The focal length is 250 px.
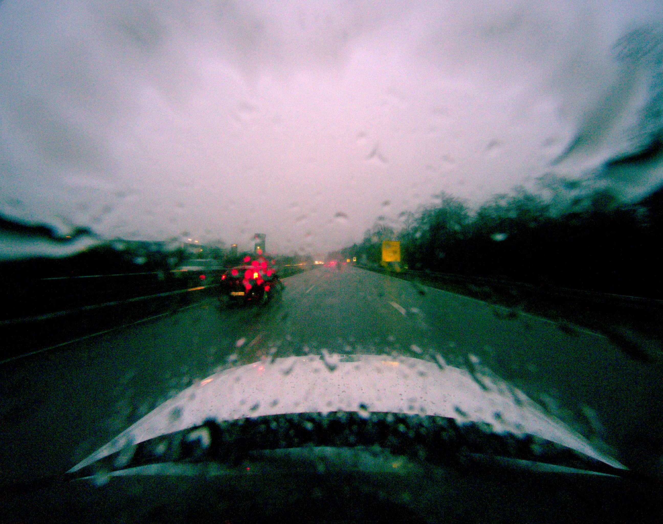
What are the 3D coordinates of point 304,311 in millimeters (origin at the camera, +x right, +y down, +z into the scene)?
(-1001, 1601, 7895)

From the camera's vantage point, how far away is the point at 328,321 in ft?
21.3

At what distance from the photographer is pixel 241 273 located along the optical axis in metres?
7.81

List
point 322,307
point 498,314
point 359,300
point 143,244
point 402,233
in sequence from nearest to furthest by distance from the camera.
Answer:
point 498,314, point 322,307, point 359,300, point 402,233, point 143,244

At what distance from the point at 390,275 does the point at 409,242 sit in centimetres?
624

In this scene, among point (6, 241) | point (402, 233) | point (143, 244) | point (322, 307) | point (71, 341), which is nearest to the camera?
point (71, 341)

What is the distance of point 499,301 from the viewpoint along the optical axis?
10.2 m

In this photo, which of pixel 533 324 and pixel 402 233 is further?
pixel 402 233

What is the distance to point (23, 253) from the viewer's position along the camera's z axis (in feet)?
54.8

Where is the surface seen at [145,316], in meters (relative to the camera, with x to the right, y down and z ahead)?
(-5.66, 1.63, 7.36)

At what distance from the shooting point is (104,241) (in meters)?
44.6

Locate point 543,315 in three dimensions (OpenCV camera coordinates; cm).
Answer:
(592, 154, 707)

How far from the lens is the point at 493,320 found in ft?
21.4

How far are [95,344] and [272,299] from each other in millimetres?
5597

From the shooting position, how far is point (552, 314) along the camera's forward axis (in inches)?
287

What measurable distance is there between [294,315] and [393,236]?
37042 mm

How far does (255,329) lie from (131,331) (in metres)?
2.65

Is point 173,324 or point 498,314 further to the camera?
point 498,314

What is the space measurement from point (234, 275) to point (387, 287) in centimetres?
3684

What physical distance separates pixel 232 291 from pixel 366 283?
3640 centimetres

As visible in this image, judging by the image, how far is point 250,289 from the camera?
24.4 ft

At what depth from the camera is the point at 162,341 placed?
4909 mm

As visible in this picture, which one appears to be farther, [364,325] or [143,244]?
[143,244]
